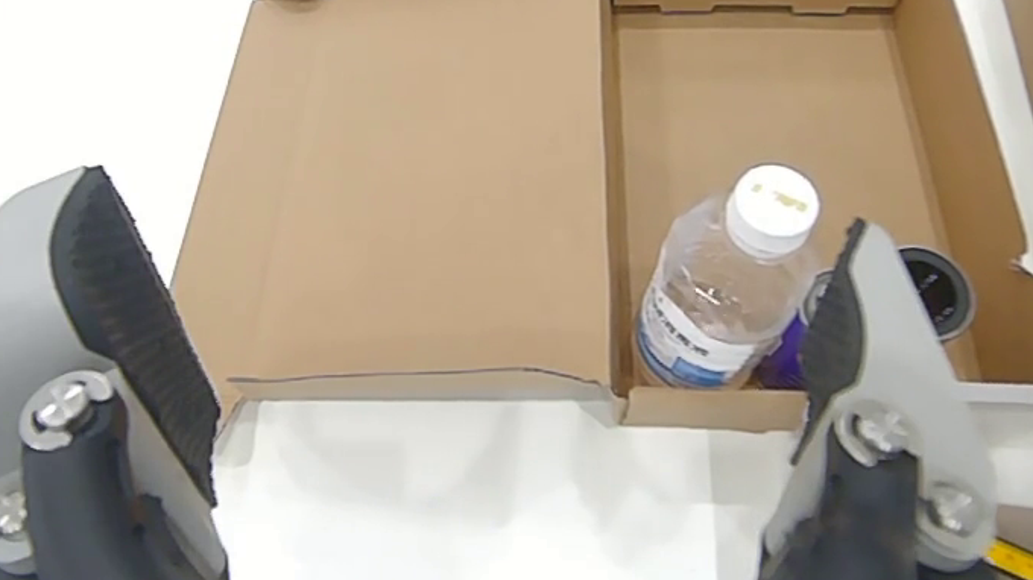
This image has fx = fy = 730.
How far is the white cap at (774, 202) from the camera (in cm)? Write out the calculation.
Real size ≈ 3.5 cm
Endpoints: (749, 254), (792, 168)
Apparent size = √((792 − 749)² + (254 − 168)²) = 96 px
Depth = focal length × real size / apparent size = 730 × 3.5 / 96 = 26.6 cm
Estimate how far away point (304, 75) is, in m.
0.514
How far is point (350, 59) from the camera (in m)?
0.508
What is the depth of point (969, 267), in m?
0.414
